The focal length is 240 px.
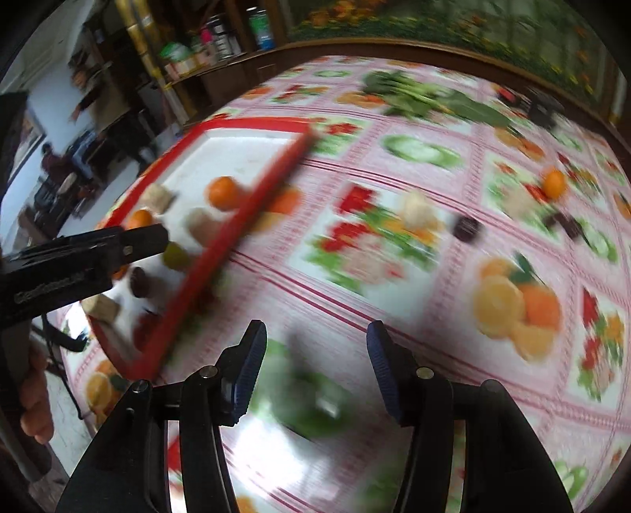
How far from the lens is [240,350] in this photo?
8.9 cm

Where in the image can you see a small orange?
(554, 182)

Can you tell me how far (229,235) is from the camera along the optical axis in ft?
0.574

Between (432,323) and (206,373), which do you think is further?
(432,323)

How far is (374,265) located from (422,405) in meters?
0.111

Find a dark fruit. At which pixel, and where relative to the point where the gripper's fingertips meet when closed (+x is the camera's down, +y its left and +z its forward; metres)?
[465,228], offset (-0.061, -0.106, 0.016)

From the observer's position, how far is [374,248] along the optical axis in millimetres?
168

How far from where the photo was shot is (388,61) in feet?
1.283

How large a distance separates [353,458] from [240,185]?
25.0 cm

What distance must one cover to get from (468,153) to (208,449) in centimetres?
29.9

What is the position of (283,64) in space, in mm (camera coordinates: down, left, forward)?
(-1148, 172, 1044)

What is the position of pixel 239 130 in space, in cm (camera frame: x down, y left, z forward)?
(-18.0, 10.1, 28.4)

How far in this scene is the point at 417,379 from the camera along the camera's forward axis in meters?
0.070

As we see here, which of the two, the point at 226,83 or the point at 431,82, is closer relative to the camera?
the point at 431,82

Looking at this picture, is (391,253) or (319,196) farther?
(319,196)

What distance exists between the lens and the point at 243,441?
11.6 centimetres

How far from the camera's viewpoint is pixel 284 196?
0.214 meters

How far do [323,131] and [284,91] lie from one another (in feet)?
0.671

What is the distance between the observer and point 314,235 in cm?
18.4

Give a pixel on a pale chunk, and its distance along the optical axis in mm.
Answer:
(420, 206), 151 mm
